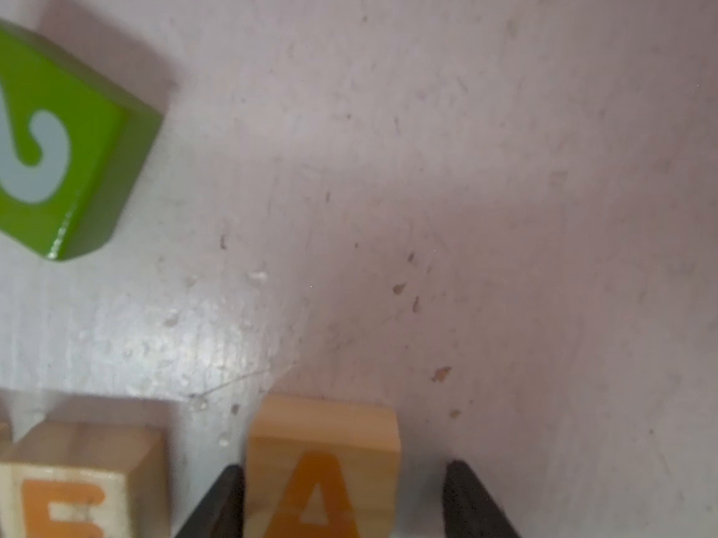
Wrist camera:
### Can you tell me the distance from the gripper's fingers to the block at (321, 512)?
1.5 centimeters.

